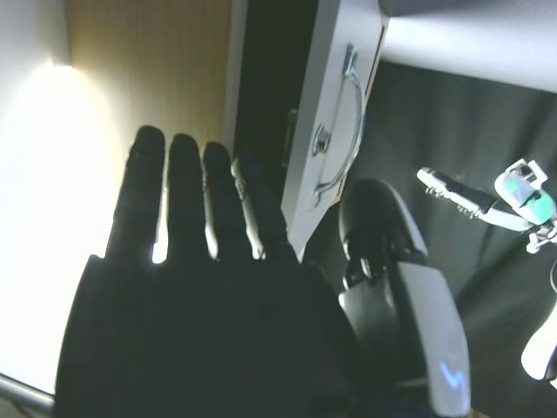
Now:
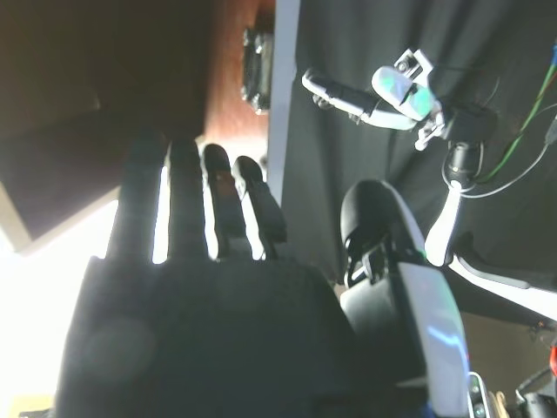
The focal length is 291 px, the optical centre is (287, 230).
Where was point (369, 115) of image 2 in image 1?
[484, 212]
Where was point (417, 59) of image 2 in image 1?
[531, 168]
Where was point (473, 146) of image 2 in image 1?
out of view
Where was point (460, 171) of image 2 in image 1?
out of view
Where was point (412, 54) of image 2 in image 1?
[526, 163]
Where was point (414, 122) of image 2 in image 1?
[530, 225]
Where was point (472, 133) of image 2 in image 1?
out of view
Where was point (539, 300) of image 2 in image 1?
out of view
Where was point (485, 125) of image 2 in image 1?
out of view
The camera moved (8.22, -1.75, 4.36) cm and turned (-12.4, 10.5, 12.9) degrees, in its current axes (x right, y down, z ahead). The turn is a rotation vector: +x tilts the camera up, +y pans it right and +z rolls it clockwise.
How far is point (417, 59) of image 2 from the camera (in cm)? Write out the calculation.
Match in image 1: (531, 168)
Lens distortion: too large to triangulate
Estimated depth: about 54.7 cm
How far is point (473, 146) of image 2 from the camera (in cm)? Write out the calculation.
Match in image 1: out of view, so can't triangulate
Estimated depth: about 49.2 cm
